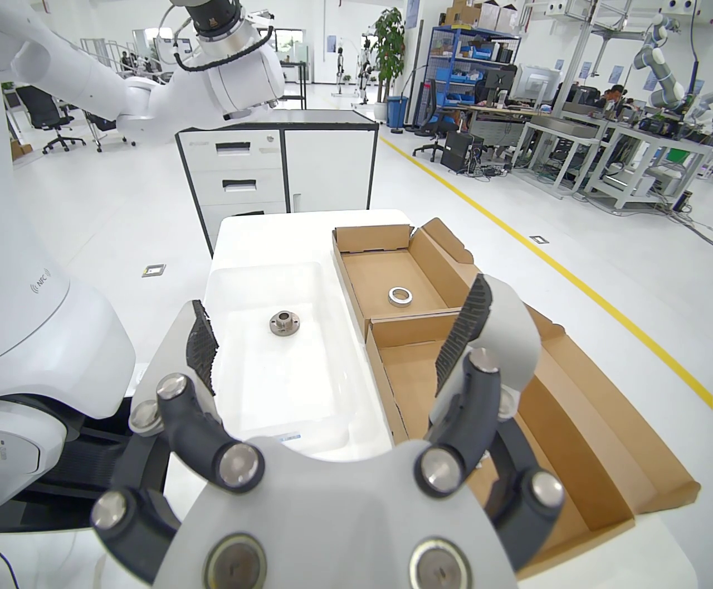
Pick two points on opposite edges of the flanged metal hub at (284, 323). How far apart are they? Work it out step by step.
Actual size ≈ 5.5 cm
Edges: (269, 323), (299, 323)
Size in pixels = 299 − 269 = 30 px
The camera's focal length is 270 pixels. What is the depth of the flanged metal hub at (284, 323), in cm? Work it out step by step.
Depth = focal length × actual size / size in pixels = 270 × 5.5 / 30 = 49.5 cm
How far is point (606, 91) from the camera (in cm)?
336.5
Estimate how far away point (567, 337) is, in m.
0.556
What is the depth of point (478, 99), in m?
3.684
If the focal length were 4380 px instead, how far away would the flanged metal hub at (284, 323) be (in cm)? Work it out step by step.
Depth = focal length × actual size / size in pixels = 4380 × 5.5 / 30 = 803.0 cm
